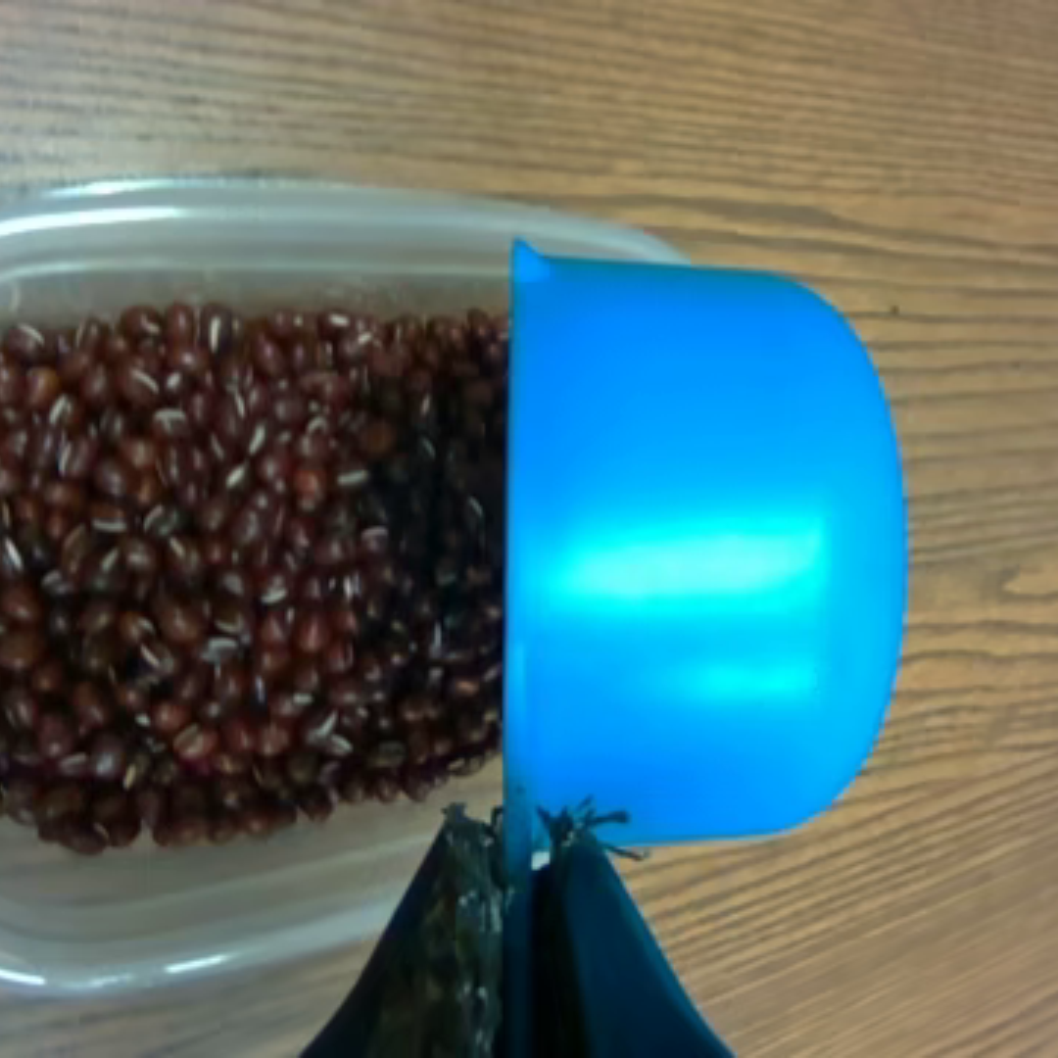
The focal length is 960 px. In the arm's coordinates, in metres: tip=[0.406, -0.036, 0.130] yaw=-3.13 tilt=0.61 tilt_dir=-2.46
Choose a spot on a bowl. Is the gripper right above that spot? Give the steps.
Bowl: at (36, 921)
Where the gripper would land: (317, 697)
Gap right in the image ≈ -0.044 m
Gap up in the image ≈ -0.024 m
Image right, in the arm's axes = (cos(yaw), sin(yaw)) = (cos(-3.13), sin(-3.13)) = (-1.000, -0.012)
Image up, in the arm's axes = (-sin(yaw), cos(yaw)) = (0.012, -1.000)
Move = gap right · image right + gap up · image up = -0.044 · (-1.000, -0.012) + (-0.024) · (0.012, -1.000) = (0.044, 0.025) m
New position = tip + move = (0.406, -0.036) + (0.044, 0.025) = (0.450, -0.011) m
Distance to move = √(0.044² + 0.025²) = 0.051 m
Lined up (within 0.02 m)? 0.051 ≥ 0.02, so no
